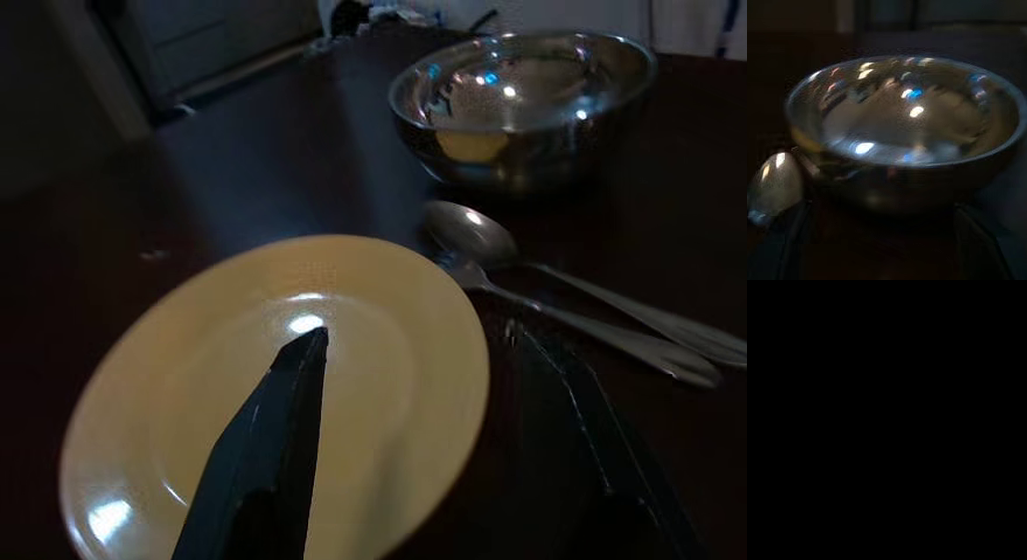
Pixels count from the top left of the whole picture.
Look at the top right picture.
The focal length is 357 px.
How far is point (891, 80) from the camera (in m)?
0.29
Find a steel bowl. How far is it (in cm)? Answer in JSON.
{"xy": [908, 125], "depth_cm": 28.2}
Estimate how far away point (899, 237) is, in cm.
21.9
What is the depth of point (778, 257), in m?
0.08
